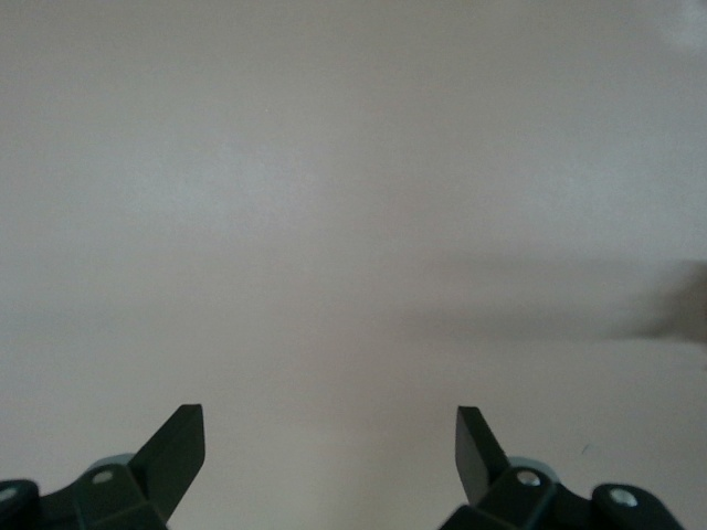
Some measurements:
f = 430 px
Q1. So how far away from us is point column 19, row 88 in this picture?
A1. 59.2 centimeters, roughly.

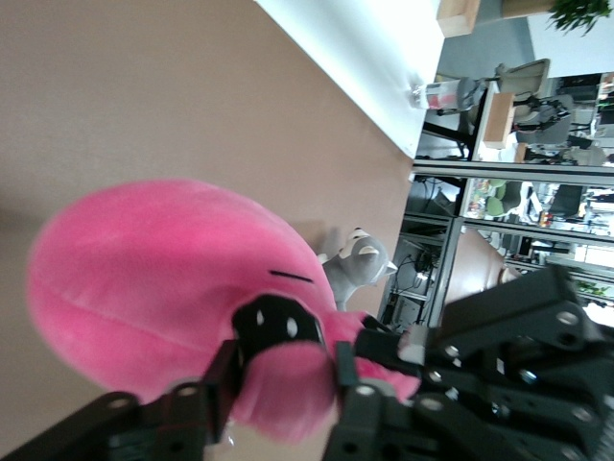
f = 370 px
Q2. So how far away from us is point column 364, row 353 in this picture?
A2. 19.8 centimeters, roughly.

